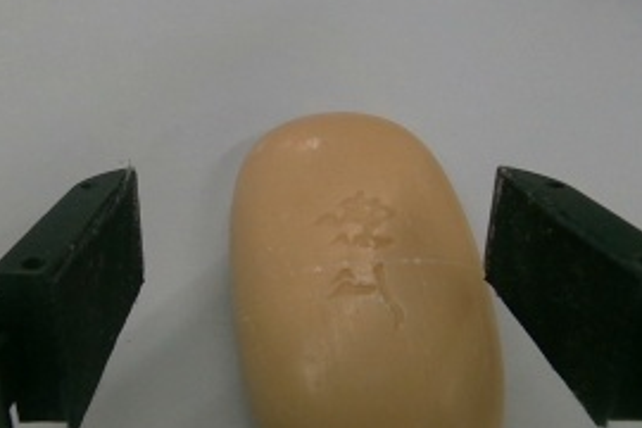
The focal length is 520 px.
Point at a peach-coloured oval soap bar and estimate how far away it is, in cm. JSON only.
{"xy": [364, 307], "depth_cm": 10.8}
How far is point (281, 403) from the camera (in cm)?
10.5
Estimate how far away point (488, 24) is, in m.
0.183
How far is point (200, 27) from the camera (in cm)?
18.3
